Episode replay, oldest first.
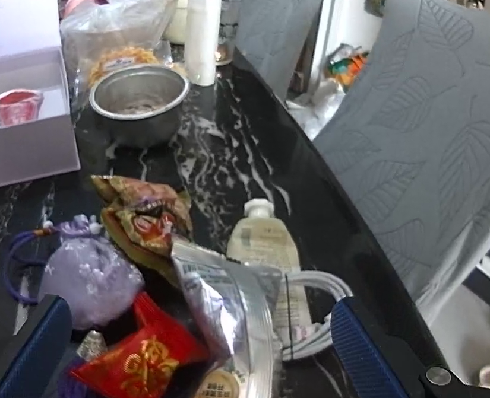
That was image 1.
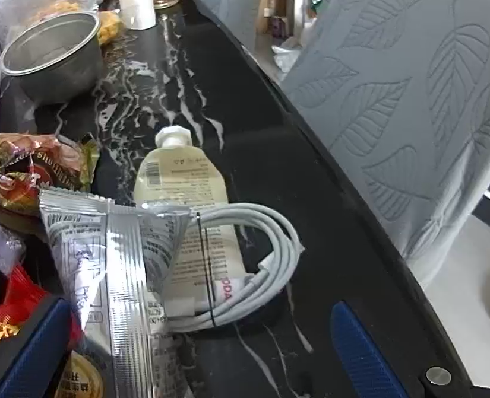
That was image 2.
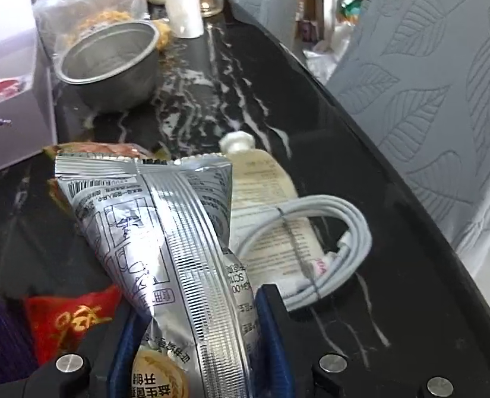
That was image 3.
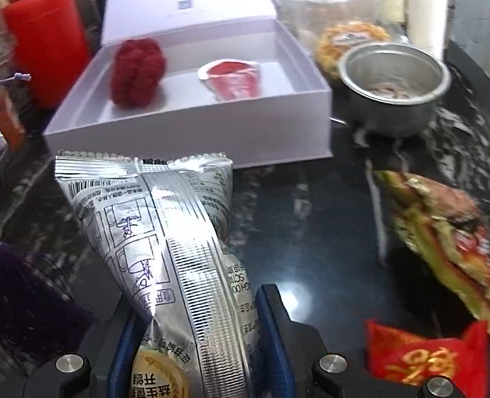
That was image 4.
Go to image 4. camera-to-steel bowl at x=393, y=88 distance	328 millimeters.
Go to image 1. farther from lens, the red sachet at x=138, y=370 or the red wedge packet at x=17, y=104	The red wedge packet.
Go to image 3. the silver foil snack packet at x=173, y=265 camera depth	93 millimeters.
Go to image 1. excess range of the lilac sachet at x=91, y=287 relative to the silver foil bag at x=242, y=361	38 millimeters.
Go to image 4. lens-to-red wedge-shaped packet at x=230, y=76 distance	384 millimeters.
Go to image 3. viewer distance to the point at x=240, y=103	305 millimeters.
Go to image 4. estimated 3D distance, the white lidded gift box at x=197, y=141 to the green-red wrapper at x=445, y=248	185 millimeters.
